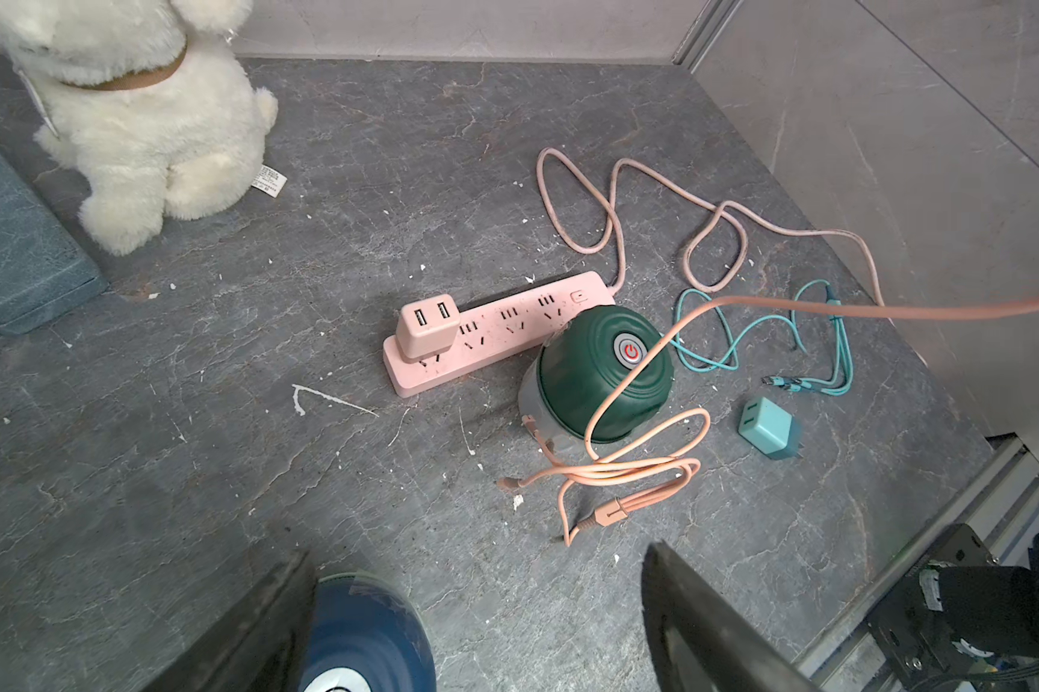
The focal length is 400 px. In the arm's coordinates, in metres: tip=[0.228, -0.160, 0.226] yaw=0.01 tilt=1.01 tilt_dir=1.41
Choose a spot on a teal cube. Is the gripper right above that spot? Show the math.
Teal cube: at (770, 429)
Where the gripper would land: (396, 585)
Gap right in the picture: about 0.341 m
Gap up in the picture: about 0.123 m
Picture right, in the arm's axes = (cos(yaw), sin(yaw)) = (cos(0.01), sin(0.01)) = (1.000, 0.010)
Picture up, in the arm's axes = (-sin(yaw), cos(yaw)) = (-0.010, 1.000)
Move = gap right * picture right + gap up * picture up = 0.341 * (1.000, 0.010) + 0.123 * (-0.010, 1.000) = (0.340, 0.126) m
Goal = tip + move = (0.228, -0.160) + (0.340, 0.126) = (0.568, -0.034) m
Distance to move = sqrt(0.340^2 + 0.126^2) = 0.363 m
Lined up (within 0.02 m)? 0.363 >= 0.02, so no
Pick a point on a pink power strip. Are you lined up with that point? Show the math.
Pink power strip: at (509, 324)
Where the gripper would land: (396, 585)
Gap right in the picture: about 0.077 m
Gap up in the picture: about 0.189 m
Picture right, in the arm's axes = (cos(yaw), sin(yaw)) = (cos(0.01), sin(0.01)) = (1.000, 0.010)
Picture up, in the arm's axes = (-sin(yaw), cos(yaw)) = (-0.010, 1.000)
Move = gap right * picture right + gap up * picture up = 0.077 * (1.000, 0.010) + 0.189 * (-0.010, 1.000) = (0.075, 0.190) m
Goal = tip + move = (0.228, -0.160) + (0.075, 0.190) = (0.303, 0.030) m
Distance to move = sqrt(0.075^2 + 0.190^2) = 0.204 m
Lined up (within 0.02 m)? 0.204 >= 0.02, so no
